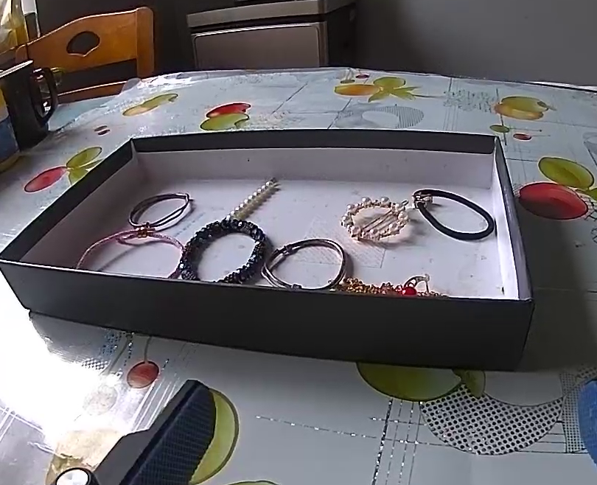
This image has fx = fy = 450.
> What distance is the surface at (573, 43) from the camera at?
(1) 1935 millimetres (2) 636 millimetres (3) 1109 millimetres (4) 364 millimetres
(3)
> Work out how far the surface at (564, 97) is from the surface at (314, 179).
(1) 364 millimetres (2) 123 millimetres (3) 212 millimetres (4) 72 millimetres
(1)
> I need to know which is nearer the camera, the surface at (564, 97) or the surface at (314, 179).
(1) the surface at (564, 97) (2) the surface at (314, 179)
(2)
